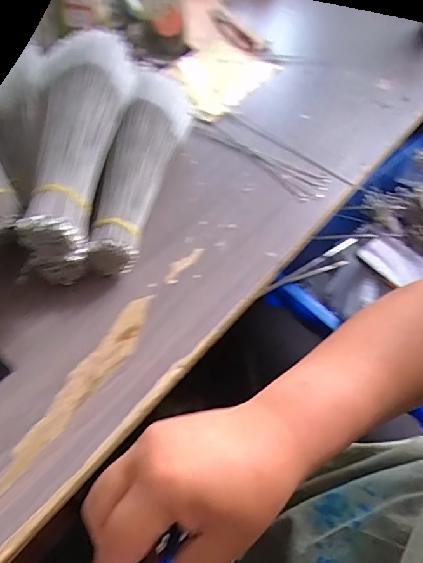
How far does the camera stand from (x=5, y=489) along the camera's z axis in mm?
290

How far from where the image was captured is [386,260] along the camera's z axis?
0.584 metres

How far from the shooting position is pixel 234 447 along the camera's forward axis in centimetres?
22.0

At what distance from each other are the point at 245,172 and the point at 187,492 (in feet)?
1.235

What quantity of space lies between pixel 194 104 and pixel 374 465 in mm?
488

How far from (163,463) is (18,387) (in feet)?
0.587

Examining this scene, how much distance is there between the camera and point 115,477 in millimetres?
218

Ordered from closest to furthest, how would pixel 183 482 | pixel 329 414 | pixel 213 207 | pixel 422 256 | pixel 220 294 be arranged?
pixel 183 482 < pixel 329 414 < pixel 220 294 < pixel 213 207 < pixel 422 256

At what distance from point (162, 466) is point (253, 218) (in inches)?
11.90

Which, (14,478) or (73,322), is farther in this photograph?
(73,322)

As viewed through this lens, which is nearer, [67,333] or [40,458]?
[40,458]

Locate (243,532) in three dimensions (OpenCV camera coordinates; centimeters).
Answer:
(1.6, 12.4, 20.8)

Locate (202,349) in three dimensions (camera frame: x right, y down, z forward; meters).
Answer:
(-0.007, 0.059, 0.364)

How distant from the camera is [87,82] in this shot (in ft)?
1.305

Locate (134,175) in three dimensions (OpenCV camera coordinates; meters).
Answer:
(-0.077, -0.107, 0.424)

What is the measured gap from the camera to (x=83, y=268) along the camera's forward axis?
0.380 meters

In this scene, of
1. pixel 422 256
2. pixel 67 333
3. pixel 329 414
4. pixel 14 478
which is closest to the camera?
pixel 329 414

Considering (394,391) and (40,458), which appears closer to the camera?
(394,391)

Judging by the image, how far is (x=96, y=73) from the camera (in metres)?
0.406

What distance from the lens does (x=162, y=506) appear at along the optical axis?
19.6cm

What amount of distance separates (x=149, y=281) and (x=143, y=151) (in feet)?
0.466

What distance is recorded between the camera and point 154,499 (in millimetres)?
197

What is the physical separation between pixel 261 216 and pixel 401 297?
178 mm
